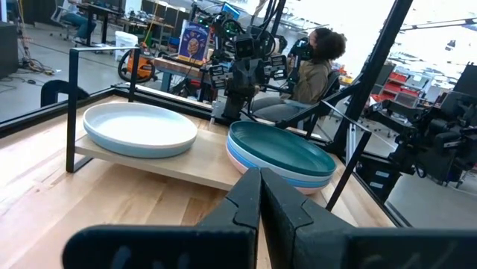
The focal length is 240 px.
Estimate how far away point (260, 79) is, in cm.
57.9
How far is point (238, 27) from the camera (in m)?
0.617
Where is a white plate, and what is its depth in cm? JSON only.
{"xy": [139, 125], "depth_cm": 44.7}
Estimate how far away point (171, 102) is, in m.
0.747
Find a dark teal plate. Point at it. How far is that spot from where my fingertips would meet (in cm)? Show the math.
Where the fingertips would meet: pixel (262, 178), depth ≈ 11.0 cm
Dark teal plate: pixel (270, 143), depth ≈ 46.4 cm
Ahead = object depth − fingertip depth = 46.4 − 11.0 = 35.4 cm
Right of the fingertips ≈ 4.9 cm
Down from the fingertips ≈ -0.6 cm
Distance = √(ahead² + right² + down²) = √(35.4² + 4.9² + (-0.6)²) = 35.7 cm
